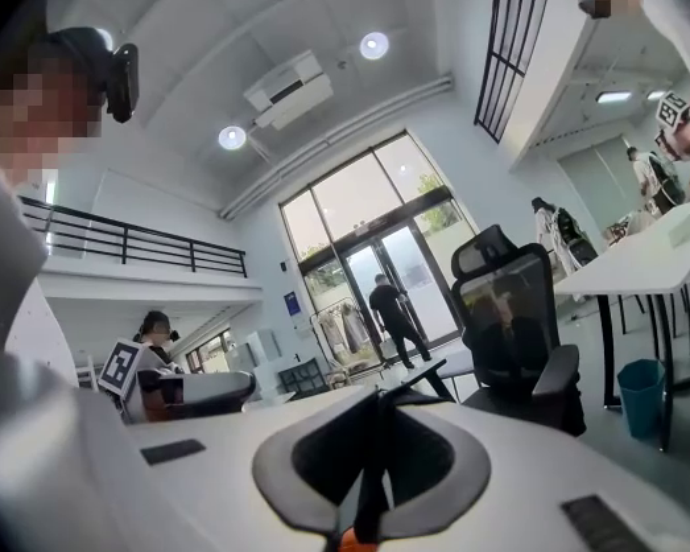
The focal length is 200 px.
Prompt: Determine whether pixel <207, 161> is positioned farther from the camera than pixel <461, 332>.
[1] Yes [2] No
Response: [1] Yes

Prompt: From this vantage point, how far off is pixel <346, 230>?
[1] 15.70 m [2] 10.12 m [3] 4.20 m [4] 6.52 m
Response: [3] 4.20 m

Prompt: How far back from the lens is pixel <318, 387>?
[1] 10.40 m [2] 6.16 m [3] 3.65 m [4] 2.16 m
Response: [3] 3.65 m

Prompt: the depth at pixel <257, 353>?
[1] 3.99 m [2] 6.83 m [3] 2.33 m
Response: [1] 3.99 m

Prompt: Give me the range from the camera to pixel <247, 149>.
[1] 19.65 m [2] 4.33 m [3] 41.84 m [4] 9.23 m
Response: [2] 4.33 m

